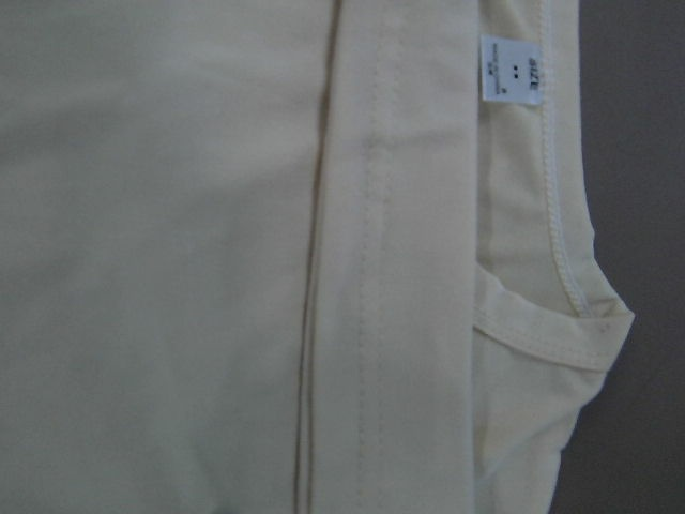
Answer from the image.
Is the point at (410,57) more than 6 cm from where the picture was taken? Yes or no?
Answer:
yes
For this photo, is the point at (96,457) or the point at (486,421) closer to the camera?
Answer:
It looks like the point at (96,457) is nearer.
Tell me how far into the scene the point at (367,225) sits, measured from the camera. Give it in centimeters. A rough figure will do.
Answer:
Approximately 14 cm.
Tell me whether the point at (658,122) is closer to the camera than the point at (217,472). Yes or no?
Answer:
no
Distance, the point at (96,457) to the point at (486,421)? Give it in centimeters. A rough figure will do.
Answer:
11 cm or so.
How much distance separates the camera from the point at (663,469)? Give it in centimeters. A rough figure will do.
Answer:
Roughly 19 cm.
